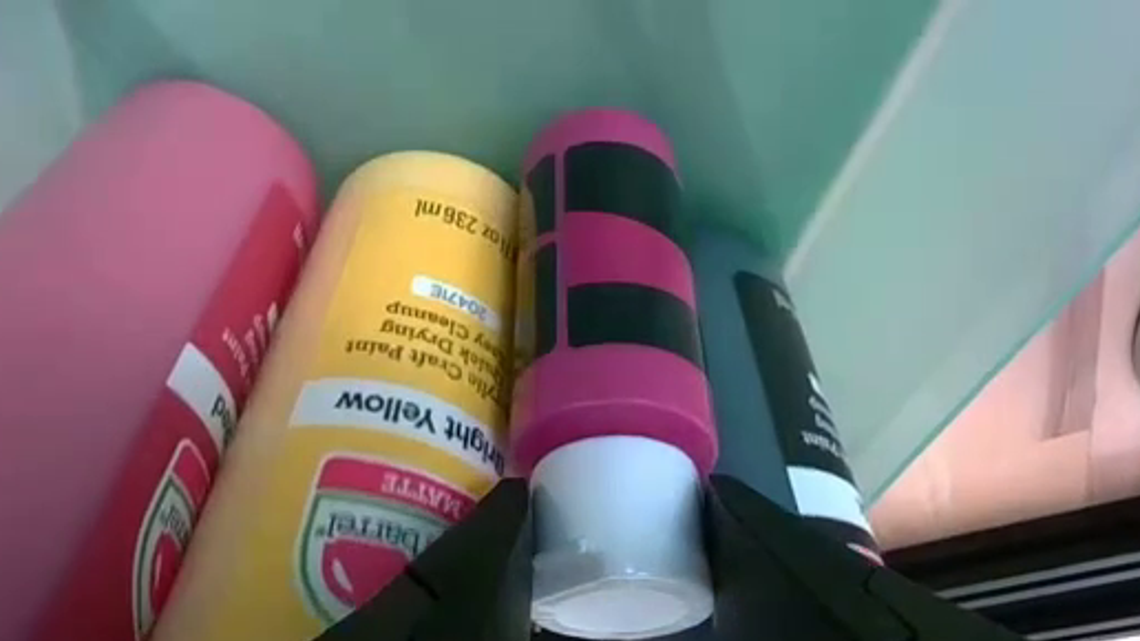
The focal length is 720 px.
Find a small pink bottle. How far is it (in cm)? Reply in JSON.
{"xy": [608, 418], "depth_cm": 10.2}
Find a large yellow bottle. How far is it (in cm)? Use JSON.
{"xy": [363, 463], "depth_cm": 10.3}
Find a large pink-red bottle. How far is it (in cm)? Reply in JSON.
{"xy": [60, 372], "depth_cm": 9.6}
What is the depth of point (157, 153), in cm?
13.0
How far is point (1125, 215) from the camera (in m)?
0.175
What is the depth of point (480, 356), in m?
0.124
